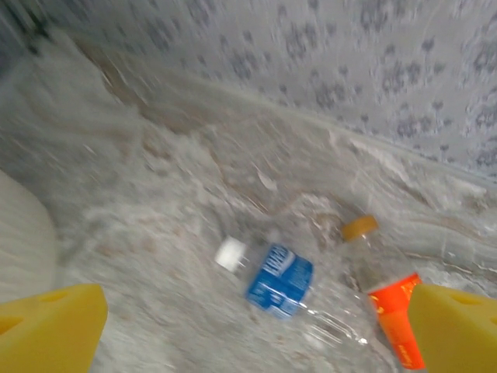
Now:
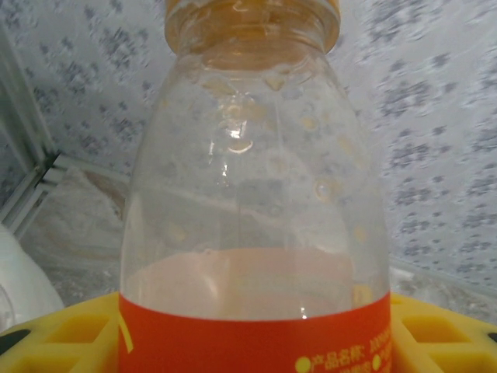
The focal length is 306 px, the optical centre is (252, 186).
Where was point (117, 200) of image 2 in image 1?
[108, 71]
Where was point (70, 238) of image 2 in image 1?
[54, 110]
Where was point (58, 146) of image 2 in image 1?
[46, 9]
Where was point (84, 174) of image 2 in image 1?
[73, 41]
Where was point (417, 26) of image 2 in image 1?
out of view
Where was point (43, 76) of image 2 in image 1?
out of view
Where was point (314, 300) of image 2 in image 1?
moved
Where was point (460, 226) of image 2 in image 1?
out of view
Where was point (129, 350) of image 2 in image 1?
on the gripper
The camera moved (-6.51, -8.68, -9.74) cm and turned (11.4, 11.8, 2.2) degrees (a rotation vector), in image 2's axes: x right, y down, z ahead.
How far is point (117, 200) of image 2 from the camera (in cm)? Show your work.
In image 1: (108, 71)
Lens distortion: small
With the camera's turn undone = (108, 71) rotated by (-11.4, -11.8, -2.2) degrees = (29, 134)
Parallax in x = 29 − 117 = -88 px
Pixels from centre = 29 − 252 = -223 px
Depth = (focal length × move right − pixels from centre × move ahead) / parallax = (306 × (-6.51) − (-223) × (-9.74)) / (-88) = (-1992.06 − 2172.02) / (-88) = -4164.08 / (-88) = 47.3 cm
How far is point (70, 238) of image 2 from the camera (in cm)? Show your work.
In image 1: (54, 110)
Lens distortion: small
With the camera's turn undone = (54, 110) rotated by (-11.4, -11.8, -2.2) degrees = (-45, 175)
Parallax in x = -45 − 70 = -115 px
Pixels from centre = -45 − 252 = -297 px
Depth = (focal length × move right − pixels from centre × move ahead) / parallax = (306 × (-6.51) − (-297) × (-9.74)) / (-115) = (-1992.06 − 2892.78) / (-115) = -4884.84 / (-115) = 42.5 cm
